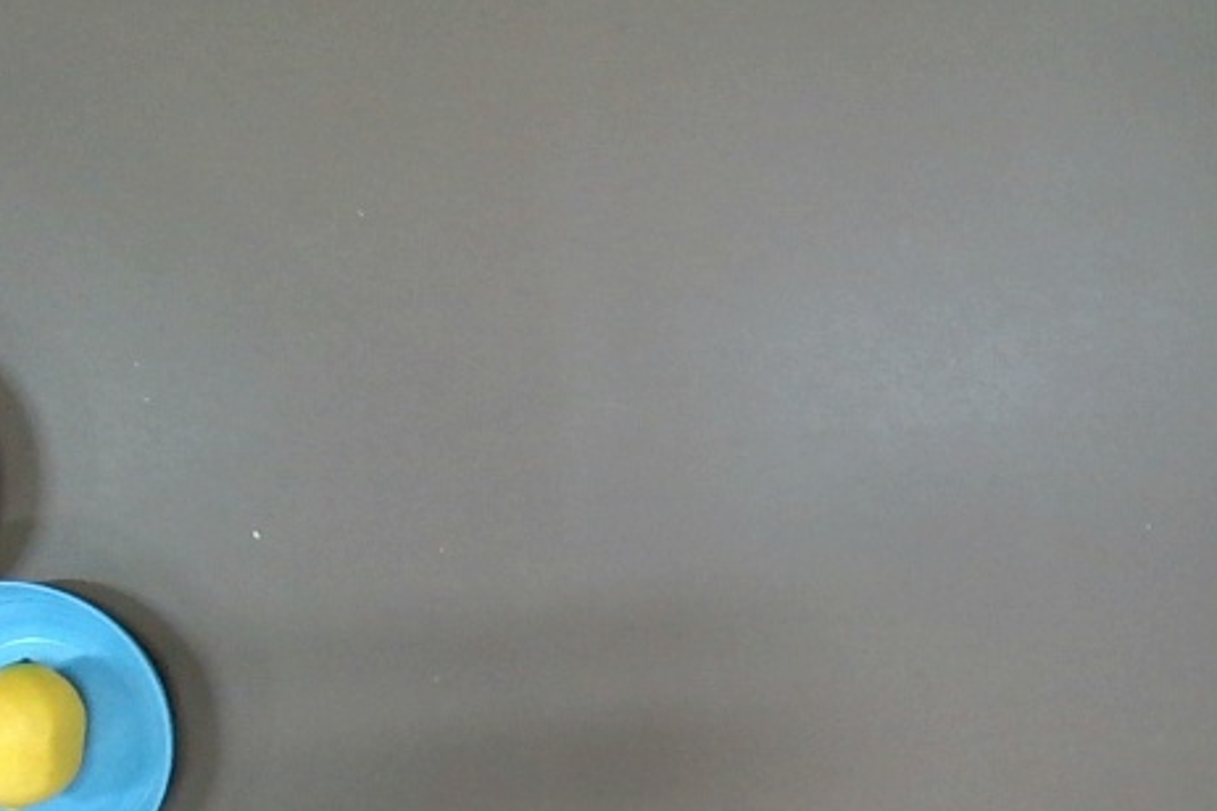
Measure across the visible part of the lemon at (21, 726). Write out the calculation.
True size ≈ 8.5 cm
Edges: (21, 664), (21, 809)
Size in the image = 809 - 664 = 145 px
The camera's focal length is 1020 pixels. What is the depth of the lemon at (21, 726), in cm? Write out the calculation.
Distance from the camera = focal length * true size / size in the image = 1020 * 8.5 / 145 = 59.8 cm
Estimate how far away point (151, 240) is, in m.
0.622
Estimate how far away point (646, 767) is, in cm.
64.6
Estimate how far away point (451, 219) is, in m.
0.618
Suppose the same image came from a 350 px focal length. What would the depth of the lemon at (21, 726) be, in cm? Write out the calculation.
Distance from the camera = focal length * true size / size in the image = 350 * 8.5 / 145 = 20.5 cm
